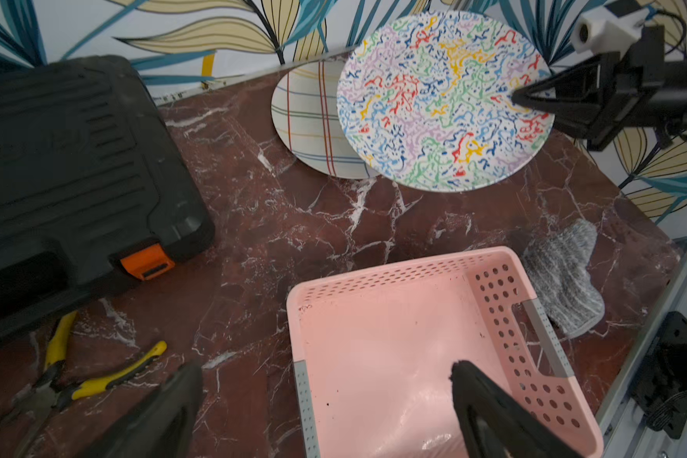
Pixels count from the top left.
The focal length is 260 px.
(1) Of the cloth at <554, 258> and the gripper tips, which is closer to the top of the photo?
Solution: The cloth at <554, 258>
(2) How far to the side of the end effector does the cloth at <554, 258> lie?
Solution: Right 33.6 cm
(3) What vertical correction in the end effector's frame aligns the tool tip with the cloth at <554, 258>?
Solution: Down 12.6 cm
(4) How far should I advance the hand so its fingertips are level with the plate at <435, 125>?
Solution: Roughly 27.4 cm
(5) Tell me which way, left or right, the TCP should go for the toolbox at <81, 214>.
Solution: Left
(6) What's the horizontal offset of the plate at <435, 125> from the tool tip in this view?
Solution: Right 13.6 cm
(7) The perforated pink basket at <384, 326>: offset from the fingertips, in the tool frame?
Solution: Right 7.9 cm, down 18.2 cm, forward 19.0 cm
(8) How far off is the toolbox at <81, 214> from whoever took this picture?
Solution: Roughly 25.6 cm
